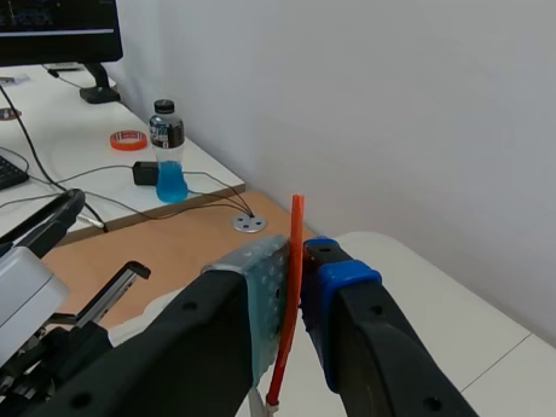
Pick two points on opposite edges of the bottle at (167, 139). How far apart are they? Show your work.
True size: about 22.6 cm
Edges: (165, 99), (171, 201)
Size in pixels = sqrt((171 - 165)^2 + (201 - 99)^2) = 102 px
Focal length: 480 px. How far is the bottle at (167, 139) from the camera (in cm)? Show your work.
Depth = focal length * true size / size in pixels = 480 * 22.6 / 102 = 106.4 cm
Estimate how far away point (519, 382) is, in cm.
51.1
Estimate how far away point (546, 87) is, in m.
0.58
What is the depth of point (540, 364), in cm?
53.6
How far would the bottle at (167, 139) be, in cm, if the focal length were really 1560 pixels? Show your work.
Depth = focal length * true size / size in pixels = 1560 * 22.6 / 102 = 345.6 cm
